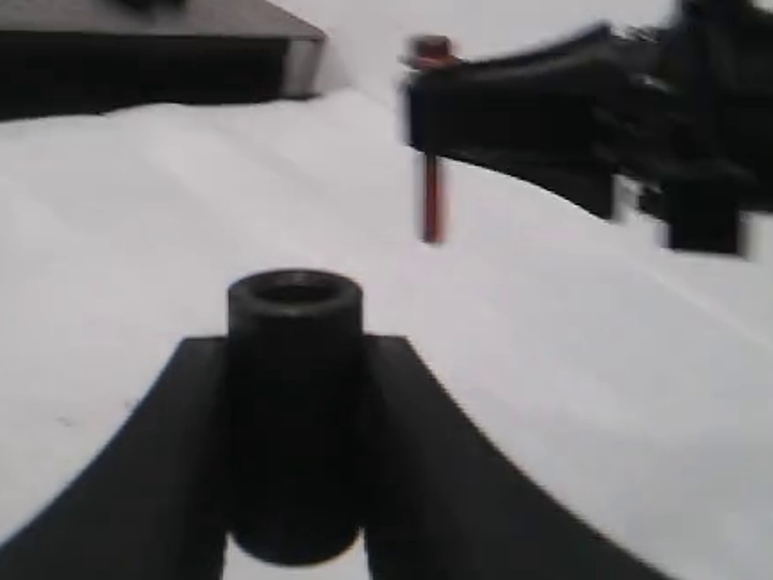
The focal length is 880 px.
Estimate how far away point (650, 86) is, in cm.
25.8
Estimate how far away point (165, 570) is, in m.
0.07
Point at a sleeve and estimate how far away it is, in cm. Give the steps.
Location: (295, 439)
Edges: (286, 566), (297, 270)
Span in pixels = sqrt((297 - 286)^2 + (566 - 270)^2) = 296 px
True span ≈ 3.6 cm
Depth = focal length * true span / span in pixels = 880 * 3.6 / 296 = 10.7 cm
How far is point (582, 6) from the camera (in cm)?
84.8
